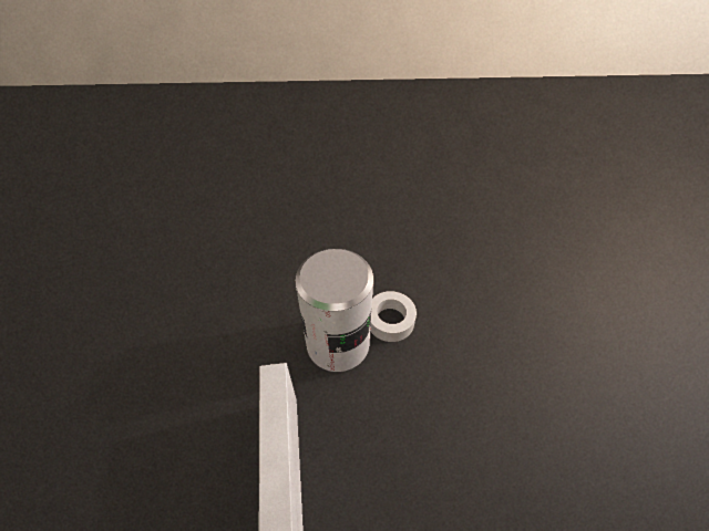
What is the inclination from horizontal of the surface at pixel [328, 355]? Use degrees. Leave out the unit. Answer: 90
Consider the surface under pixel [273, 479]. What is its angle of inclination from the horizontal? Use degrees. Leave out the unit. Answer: 0
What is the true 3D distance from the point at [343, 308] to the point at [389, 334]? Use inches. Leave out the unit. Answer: 5
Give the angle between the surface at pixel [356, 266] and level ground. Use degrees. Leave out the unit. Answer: 0
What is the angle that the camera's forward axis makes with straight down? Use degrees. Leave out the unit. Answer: 39
